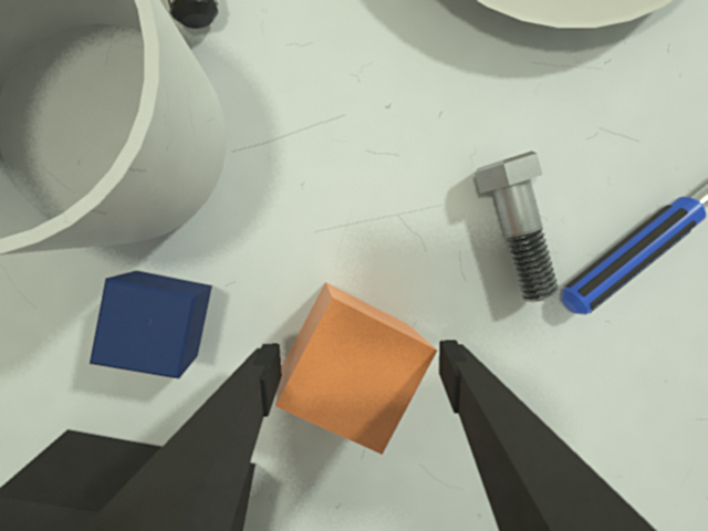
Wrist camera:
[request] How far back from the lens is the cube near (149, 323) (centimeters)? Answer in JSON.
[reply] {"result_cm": 15.4}
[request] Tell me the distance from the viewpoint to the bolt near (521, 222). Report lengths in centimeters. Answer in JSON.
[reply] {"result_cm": 18.0}
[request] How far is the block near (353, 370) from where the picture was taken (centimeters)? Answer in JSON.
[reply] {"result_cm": 15.3}
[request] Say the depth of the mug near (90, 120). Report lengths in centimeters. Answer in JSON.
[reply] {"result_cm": 17.1}
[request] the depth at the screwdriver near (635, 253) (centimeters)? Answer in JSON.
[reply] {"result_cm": 19.3}
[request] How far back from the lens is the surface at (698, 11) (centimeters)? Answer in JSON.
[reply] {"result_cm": 20.2}
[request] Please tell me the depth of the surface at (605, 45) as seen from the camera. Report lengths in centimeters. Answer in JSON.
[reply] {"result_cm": 19.8}
